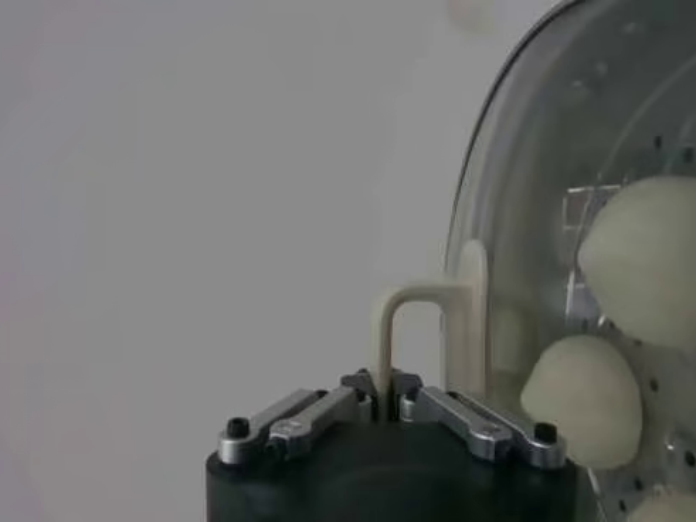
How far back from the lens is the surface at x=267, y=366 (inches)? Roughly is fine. Approximately 20 in.
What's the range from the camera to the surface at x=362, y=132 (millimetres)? Looks like 514 mm.
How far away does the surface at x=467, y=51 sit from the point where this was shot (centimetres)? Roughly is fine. About 52 cm from the camera.
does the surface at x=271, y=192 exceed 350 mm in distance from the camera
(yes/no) yes
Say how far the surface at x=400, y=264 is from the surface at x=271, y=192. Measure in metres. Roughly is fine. ~0.16 m
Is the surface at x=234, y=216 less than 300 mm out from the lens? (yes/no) no
